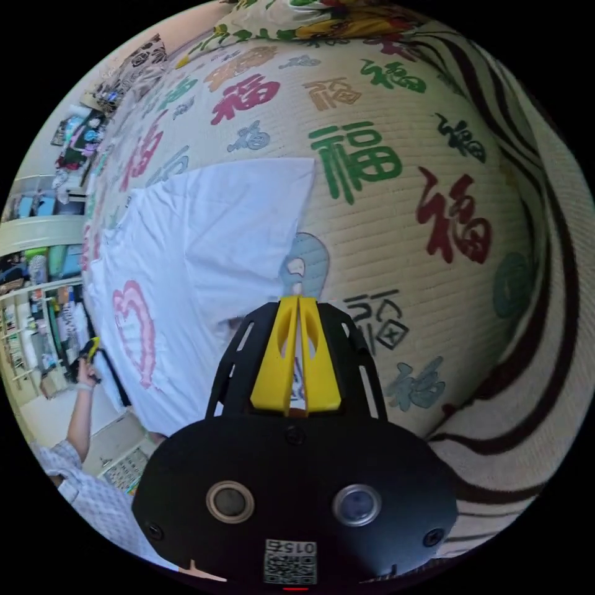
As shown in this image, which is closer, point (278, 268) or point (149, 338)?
point (278, 268)

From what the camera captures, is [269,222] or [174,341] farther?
[174,341]

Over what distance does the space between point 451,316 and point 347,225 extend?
15.3 cm

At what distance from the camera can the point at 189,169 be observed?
18.6 centimetres

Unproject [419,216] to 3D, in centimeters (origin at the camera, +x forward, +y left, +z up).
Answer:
(14.1, -12.7, 8.7)

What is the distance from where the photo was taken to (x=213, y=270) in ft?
0.65

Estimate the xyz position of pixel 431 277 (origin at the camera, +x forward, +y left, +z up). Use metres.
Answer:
(0.149, -0.140, 0.025)

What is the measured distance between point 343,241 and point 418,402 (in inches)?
8.67

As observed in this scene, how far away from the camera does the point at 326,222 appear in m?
0.16

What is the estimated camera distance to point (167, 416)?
33.0 centimetres

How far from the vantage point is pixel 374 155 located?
0.451 ft

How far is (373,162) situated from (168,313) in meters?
0.35

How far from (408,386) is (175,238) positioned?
370mm

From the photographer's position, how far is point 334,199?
0.16 metres

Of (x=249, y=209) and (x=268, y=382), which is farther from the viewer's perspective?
(x=249, y=209)

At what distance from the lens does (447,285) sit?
0.476ft

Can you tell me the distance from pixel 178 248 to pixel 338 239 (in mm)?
215

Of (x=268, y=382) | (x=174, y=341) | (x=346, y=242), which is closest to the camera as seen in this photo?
(x=268, y=382)

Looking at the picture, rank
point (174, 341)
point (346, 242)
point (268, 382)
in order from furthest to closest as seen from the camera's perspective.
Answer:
1. point (174, 341)
2. point (346, 242)
3. point (268, 382)

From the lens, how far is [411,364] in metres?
0.17

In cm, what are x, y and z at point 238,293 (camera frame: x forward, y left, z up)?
(19.5, 6.7, 1.0)

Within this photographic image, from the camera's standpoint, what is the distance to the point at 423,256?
0.485ft

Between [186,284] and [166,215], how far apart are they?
12.3 cm
